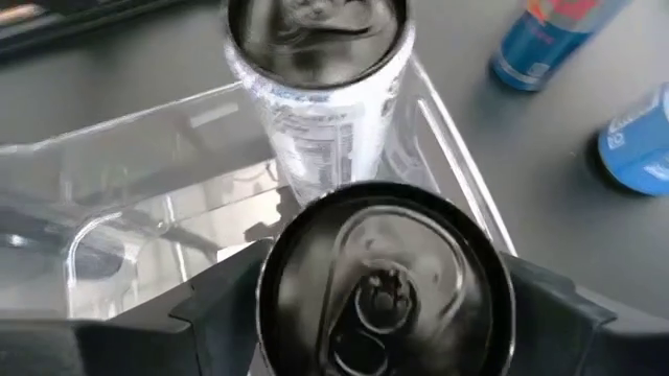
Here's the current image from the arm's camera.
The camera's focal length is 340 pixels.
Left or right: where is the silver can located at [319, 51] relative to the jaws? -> left
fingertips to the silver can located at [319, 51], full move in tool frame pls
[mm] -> left: 15 millimeters / up: 59 millimeters / forward: 5 millimeters
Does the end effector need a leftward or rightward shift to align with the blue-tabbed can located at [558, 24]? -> right
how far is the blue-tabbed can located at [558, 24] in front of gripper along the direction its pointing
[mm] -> approximately 129 millimeters
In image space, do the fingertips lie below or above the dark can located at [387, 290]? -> above
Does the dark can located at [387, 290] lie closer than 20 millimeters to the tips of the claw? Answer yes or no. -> no
